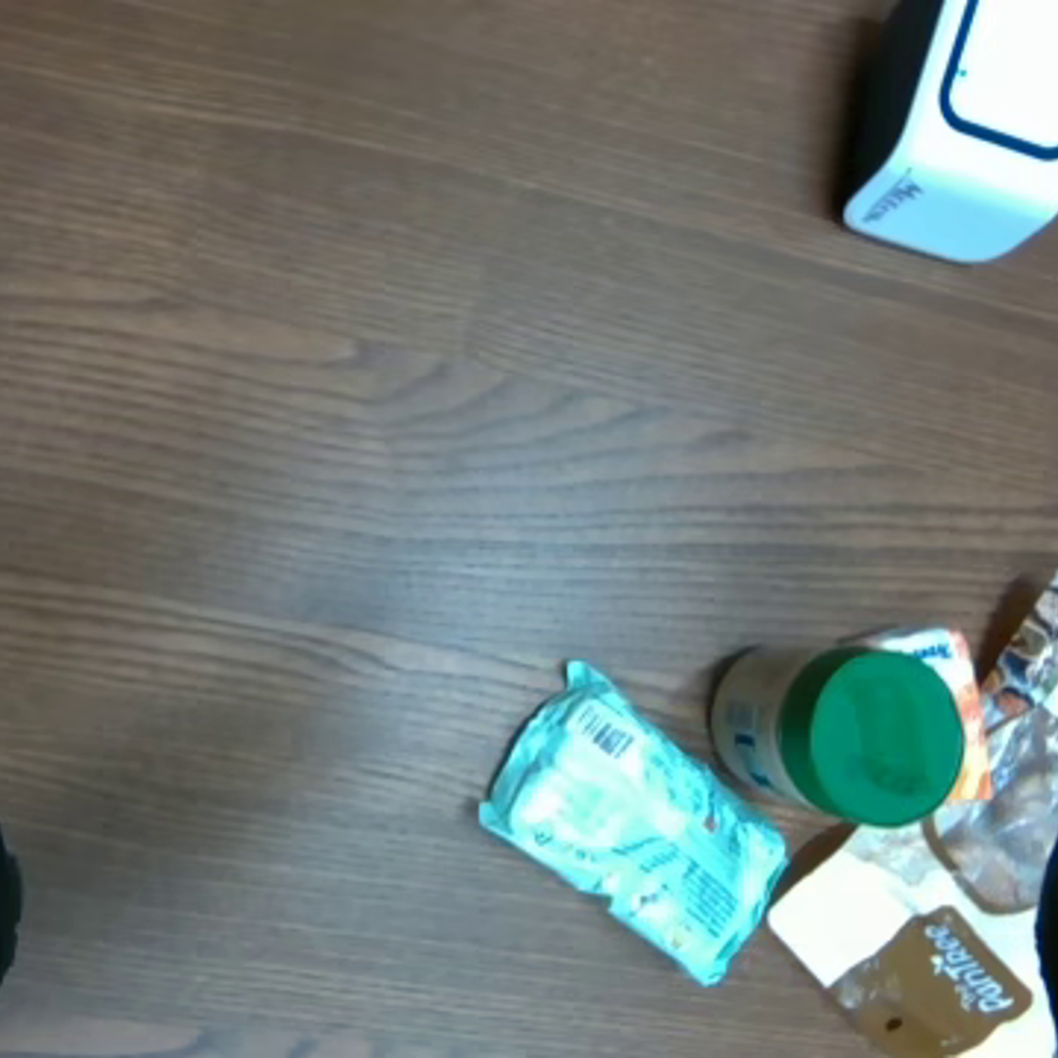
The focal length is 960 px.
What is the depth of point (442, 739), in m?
0.402
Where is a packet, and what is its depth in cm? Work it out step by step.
Location: (606, 803)
Edge pixels: (524, 736), (761, 909)
Size in the image = √((761 - 524)² + (909 - 736)²) = 293 px
Actual size ≈ 12.0 cm
Depth = focal length · actual size / size in the image = 960 · 12.0 / 293 = 39.3 cm
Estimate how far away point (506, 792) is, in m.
0.392
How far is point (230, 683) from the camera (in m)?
0.387
